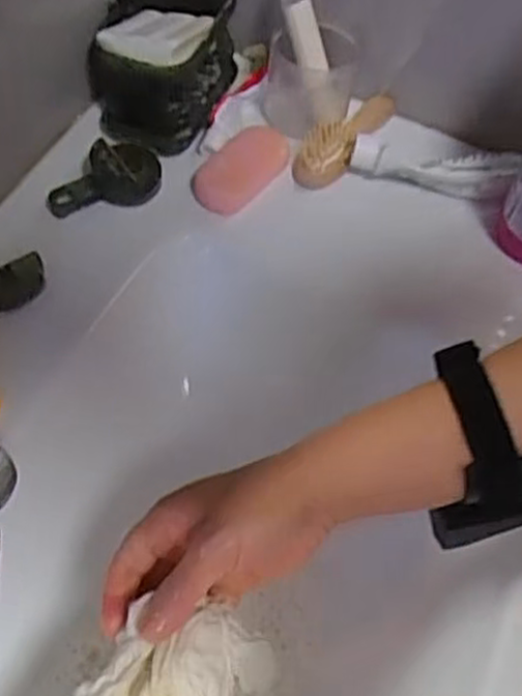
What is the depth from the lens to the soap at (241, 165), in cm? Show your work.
Edge pixels: (199, 205), (282, 135)
Real size across the line of sight: about 8.7 cm
Apparent size = sqrt((282 - 199)^2 + (205 - 135)^2) = 109 px
Focal length: about 760 px
Distance = focal length * real size / apparent size = 760 * 8.7 / 109 = 60.7 cm
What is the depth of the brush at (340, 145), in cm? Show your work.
Edge pixels: (384, 94), (306, 189)
Real size across the line of sight: about 10.4 cm
Apparent size = sqrt((384 - 306)^2 + (189 - 94)^2) = 123 px
Distance = focal length * real size / apparent size = 760 * 10.4 / 123 = 64.3 cm
